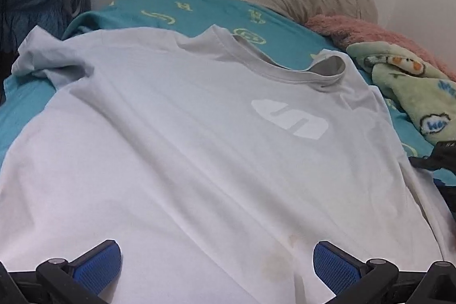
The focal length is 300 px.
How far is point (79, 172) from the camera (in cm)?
20.2
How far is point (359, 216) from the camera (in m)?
0.248
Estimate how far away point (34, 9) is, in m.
0.649
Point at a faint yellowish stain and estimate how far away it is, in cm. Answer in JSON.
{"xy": [279, 259], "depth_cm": 19.9}
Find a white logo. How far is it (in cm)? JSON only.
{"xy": [289, 118], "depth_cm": 35.4}
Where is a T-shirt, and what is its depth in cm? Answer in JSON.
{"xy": [174, 148], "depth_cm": 23.8}
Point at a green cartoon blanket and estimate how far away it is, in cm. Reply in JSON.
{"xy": [432, 100], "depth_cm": 54.2}
